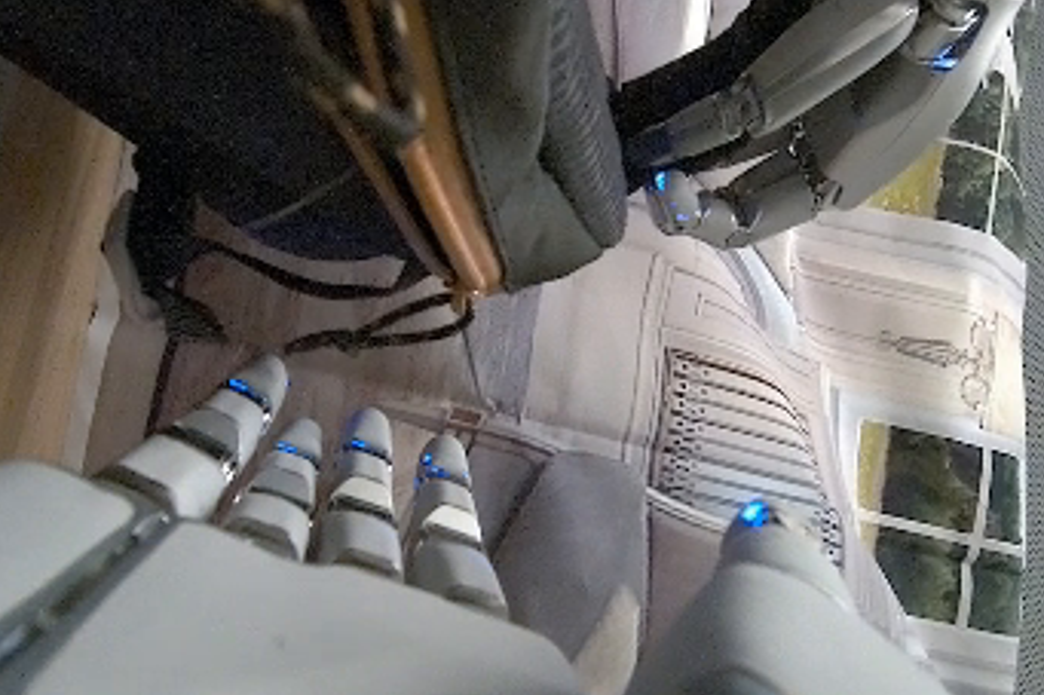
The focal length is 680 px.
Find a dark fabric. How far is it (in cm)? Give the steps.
Position in the image: (574, 552)
Endpoints: (517, 508), (647, 595)
Span in pixels = √((647 − 517)² + (595 − 508)²) = 156 px
True span ≈ 11.7 cm
Distance = focal length × true span ÷ span in pixels = 680 × 11.7 ÷ 156 = 51.0 cm
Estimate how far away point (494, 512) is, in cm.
48.1
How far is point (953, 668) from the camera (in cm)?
66.3
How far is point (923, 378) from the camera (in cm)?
66.8
